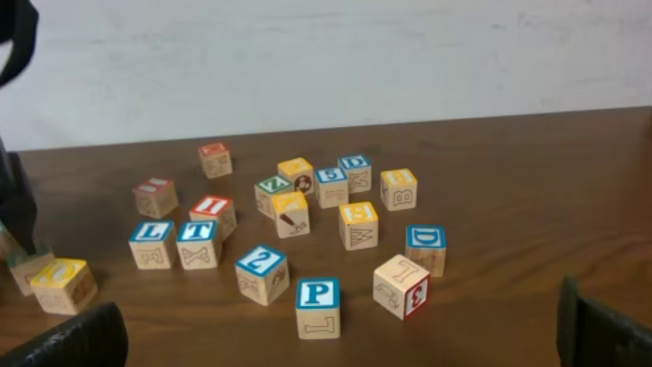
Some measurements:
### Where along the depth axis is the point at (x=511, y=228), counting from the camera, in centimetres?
40.0

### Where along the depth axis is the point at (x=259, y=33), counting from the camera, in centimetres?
55.7

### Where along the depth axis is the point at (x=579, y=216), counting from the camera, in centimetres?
41.1

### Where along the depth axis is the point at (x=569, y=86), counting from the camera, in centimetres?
62.5

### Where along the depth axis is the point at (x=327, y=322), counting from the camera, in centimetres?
29.4

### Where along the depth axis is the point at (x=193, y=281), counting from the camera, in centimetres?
36.2

